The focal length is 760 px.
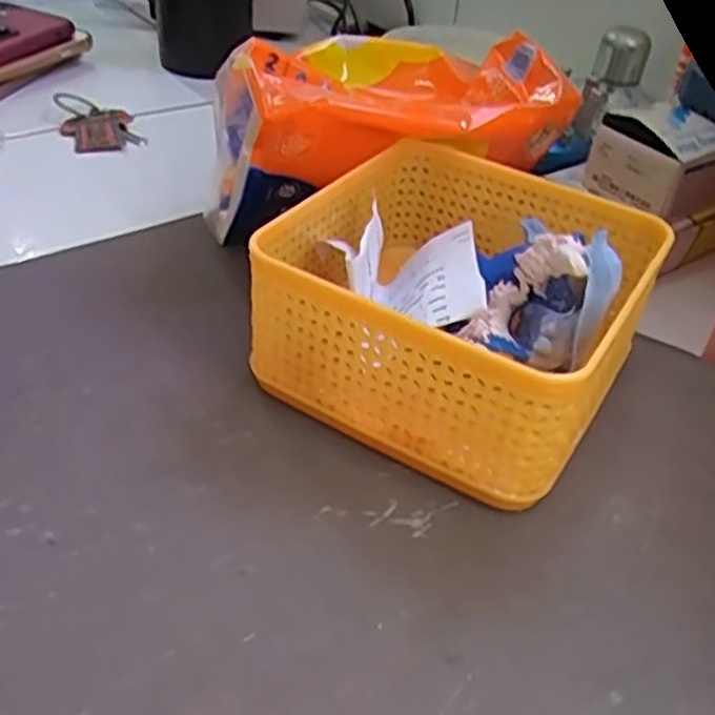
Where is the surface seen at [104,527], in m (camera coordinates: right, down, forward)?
(-0.083, 0.056, 0.250)

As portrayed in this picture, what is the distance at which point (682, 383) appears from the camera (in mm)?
323

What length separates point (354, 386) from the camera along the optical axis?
0.277 metres

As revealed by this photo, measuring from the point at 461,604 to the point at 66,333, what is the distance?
0.656 ft

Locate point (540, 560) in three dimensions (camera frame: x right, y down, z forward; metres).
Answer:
(0.061, 0.068, 0.256)

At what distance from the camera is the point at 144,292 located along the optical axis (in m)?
0.363

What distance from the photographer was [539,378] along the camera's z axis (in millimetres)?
232

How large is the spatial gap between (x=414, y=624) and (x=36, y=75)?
47.7 cm

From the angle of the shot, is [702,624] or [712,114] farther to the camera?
[712,114]

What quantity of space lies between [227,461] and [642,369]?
0.589ft

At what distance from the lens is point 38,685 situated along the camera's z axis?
208 millimetres

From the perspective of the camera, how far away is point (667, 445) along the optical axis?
300 millimetres

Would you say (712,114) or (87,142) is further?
(87,142)

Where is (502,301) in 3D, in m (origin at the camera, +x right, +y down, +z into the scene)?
(0.058, -0.022, 0.305)

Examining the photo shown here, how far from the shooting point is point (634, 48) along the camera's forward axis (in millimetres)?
465

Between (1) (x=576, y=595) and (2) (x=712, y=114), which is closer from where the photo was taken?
(1) (x=576, y=595)

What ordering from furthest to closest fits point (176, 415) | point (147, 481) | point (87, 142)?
point (87, 142)
point (176, 415)
point (147, 481)

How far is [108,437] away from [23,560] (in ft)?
0.185

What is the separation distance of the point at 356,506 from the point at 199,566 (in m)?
0.056

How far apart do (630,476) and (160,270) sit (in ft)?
0.774

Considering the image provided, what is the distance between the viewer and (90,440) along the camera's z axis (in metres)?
0.281

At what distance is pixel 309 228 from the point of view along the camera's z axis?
0.307 m

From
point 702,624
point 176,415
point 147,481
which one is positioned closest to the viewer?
point 702,624
